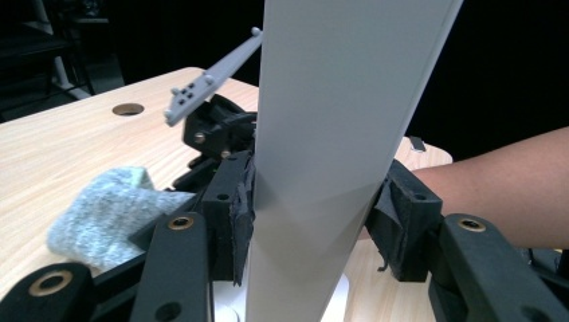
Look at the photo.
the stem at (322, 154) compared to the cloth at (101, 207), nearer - the stem
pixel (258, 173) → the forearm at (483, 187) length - 211 millimetres
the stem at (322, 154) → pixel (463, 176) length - 203 millimetres
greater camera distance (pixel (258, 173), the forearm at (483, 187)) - the forearm at (483, 187)
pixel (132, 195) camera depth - 232 millimetres
